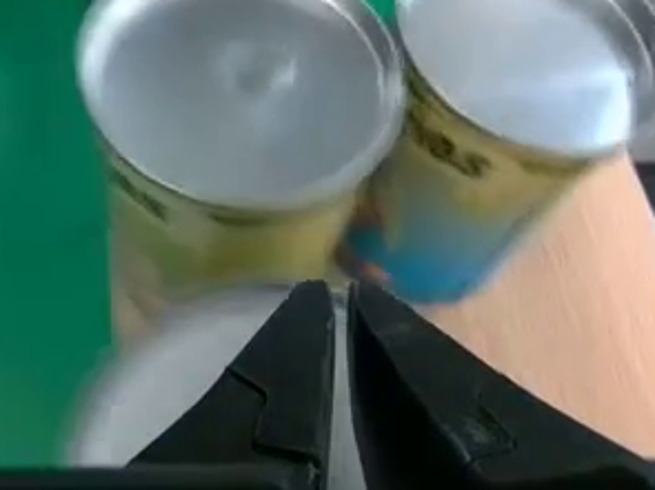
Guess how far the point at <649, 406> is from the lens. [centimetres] 24.5
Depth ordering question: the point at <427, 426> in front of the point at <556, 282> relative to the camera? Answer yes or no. yes
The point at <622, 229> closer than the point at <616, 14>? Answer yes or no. no
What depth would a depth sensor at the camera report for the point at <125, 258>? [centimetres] 19.4
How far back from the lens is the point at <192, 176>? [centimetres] 14.1
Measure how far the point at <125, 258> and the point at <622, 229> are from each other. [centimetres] 18.2
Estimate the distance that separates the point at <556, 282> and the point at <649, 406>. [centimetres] 4.9
